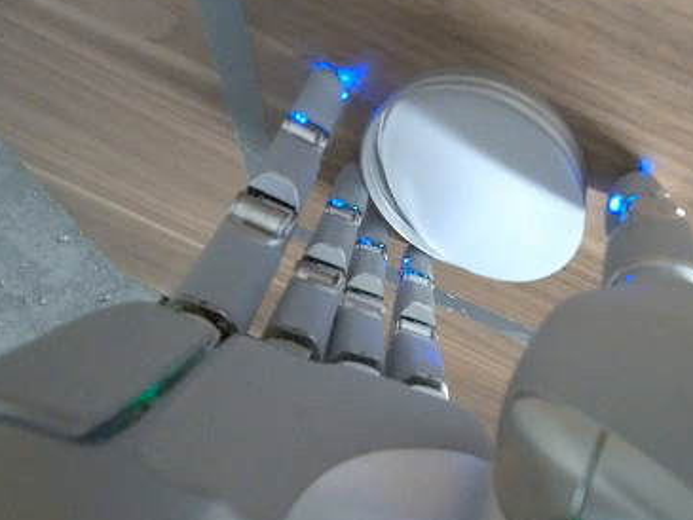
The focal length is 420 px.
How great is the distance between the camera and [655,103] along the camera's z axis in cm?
9.6

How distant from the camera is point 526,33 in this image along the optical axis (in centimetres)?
10.4

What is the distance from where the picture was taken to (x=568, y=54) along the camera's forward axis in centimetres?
10.1

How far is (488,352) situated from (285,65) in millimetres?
185

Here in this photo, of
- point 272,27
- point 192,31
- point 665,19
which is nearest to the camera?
point 665,19

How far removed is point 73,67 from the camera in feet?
0.878

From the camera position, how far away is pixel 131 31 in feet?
0.687

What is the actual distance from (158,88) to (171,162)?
66mm

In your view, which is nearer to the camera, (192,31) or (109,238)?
(192,31)

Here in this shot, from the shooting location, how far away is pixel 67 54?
0.259 meters

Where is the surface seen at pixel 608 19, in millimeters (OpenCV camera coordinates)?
(62, -53, 90)

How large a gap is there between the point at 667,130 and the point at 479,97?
5.2 cm

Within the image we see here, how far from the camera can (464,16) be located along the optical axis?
112 mm

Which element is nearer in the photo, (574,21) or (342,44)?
(574,21)

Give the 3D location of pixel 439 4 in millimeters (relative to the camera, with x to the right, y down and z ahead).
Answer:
(26, -65, 114)

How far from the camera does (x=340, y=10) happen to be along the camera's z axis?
13.5cm

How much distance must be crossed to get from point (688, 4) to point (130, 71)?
0.788ft
